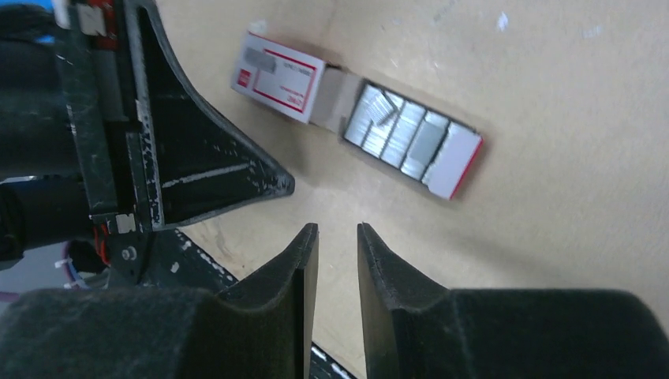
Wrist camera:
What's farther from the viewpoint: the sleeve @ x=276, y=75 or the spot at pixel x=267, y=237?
spot at pixel x=267, y=237

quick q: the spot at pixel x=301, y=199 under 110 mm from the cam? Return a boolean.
false

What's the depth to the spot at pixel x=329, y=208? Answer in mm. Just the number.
225

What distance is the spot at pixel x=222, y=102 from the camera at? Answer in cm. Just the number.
25.5

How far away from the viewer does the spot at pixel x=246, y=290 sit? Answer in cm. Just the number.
7.6

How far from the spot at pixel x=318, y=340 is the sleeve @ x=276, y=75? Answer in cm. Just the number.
18.4

